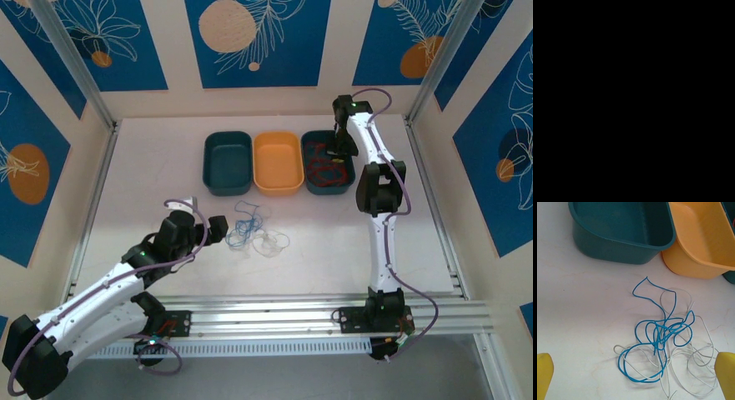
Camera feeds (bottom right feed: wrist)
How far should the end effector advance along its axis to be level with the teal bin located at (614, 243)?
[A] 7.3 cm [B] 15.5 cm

[B] 15.5 cm

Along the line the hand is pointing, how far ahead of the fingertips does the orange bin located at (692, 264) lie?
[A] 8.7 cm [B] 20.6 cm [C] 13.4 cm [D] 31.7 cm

[B] 20.6 cm

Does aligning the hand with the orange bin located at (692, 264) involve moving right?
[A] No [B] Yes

[B] Yes

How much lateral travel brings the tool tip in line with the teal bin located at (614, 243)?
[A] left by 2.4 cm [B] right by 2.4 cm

[A] left by 2.4 cm

